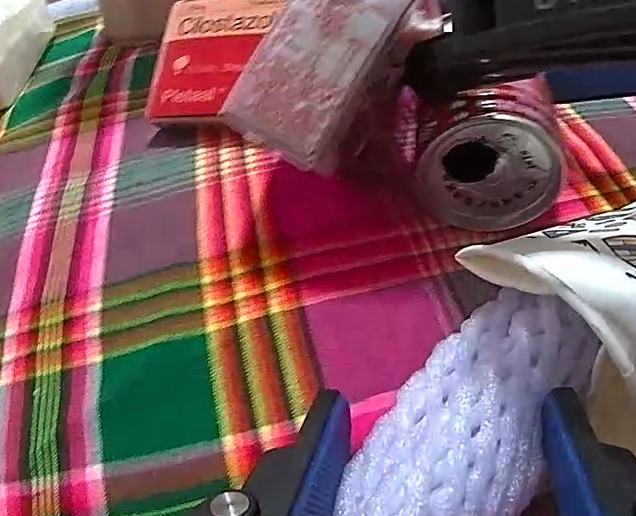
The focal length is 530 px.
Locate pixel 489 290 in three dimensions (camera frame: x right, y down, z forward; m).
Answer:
(0.054, 0.010, 0.163)

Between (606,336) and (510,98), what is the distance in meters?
0.08

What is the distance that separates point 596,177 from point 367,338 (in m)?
0.12

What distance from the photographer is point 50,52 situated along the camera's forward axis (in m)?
0.31

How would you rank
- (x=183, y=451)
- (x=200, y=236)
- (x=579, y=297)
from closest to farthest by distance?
(x=579, y=297)
(x=183, y=451)
(x=200, y=236)

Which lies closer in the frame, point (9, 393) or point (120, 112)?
point (9, 393)

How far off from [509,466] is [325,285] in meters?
0.09

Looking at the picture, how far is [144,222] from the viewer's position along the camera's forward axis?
196 millimetres

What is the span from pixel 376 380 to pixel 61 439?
0.317 feet

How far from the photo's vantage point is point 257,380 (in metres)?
0.15

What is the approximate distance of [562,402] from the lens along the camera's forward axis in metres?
0.10

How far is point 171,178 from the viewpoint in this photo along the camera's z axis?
0.21 m

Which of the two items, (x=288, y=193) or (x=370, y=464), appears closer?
(x=370, y=464)

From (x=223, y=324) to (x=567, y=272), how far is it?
10.2 cm

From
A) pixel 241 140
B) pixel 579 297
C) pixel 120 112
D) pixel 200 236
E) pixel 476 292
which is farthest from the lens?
pixel 120 112

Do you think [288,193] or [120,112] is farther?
[120,112]

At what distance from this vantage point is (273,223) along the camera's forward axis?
19.0cm

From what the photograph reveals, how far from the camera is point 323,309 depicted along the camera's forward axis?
164 millimetres

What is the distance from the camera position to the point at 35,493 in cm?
12.9

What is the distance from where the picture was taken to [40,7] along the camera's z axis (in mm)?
266

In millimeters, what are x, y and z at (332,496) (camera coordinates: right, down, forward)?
(1, 46, 96)

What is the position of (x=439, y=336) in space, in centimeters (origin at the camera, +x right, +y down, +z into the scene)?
(3.6, 2.3, 15.4)

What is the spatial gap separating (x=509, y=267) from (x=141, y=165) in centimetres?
16.5
